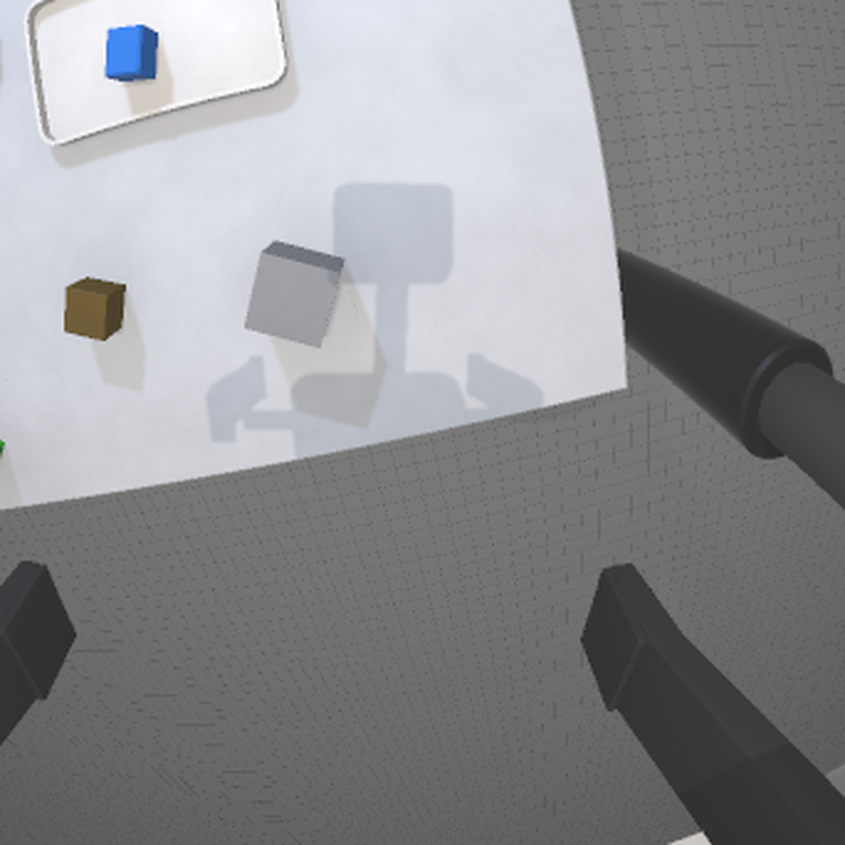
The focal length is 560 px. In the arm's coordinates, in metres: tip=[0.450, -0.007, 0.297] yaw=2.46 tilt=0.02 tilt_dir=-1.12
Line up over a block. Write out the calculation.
Block: pixel (292, 292)
Where the gripper would land: (355, 298)
Error right in the image ≈ -0.028 m
Error up in the image ≈ 0.014 m
Image right, in the arm's axes = (cos(yaw), sin(yaw)) = (cos(2.46), sin(2.46)) = (-0.777, 0.630)
Image up, in the arm's axes = (-sin(yaw), cos(yaw)) = (-0.630, -0.777)
Move = error right × image right + error up × image up = -0.028 × (-0.777, 0.630) + 0.014 × (-0.630, -0.777) = (0.013, -0.029) m
Goal = tip + move = (0.450, -0.007) + (0.013, -0.029) = (0.463, -0.036) m
Distance to move = √(0.013² + (-0.029)²) = 0.032 m
Lined up before the move (within 0.02 m)? 0.032 ≥ 0.02, so no
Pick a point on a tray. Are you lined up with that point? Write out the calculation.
Tray: pixel (191, 18)
Where the gripper would land: (355, 298)
Error right in the image ≈ -0.084 m
Error up in the image ≈ 0.158 m
Image right, in the arm's axes = (cos(yaw), sin(yaw)) = (cos(2.46), sin(2.46)) = (-0.777, 0.630)
Image up, in the arm's axes = (-sin(yaw), cos(yaw)) = (-0.630, -0.777)
Move = error right × image right + error up × image up = -0.084 × (-0.777, 0.630) + 0.158 × (-0.630, -0.777) = (-0.034, -0.176) m
Goal = tip + move = (0.450, -0.007) + (-0.034, -0.176) = (0.416, -0.183) m
Distance to move = √((-0.034)² + (-0.176)²) = 0.179 m
Lined up (within 0.02 m)? 0.179 ≥ 0.02, so no
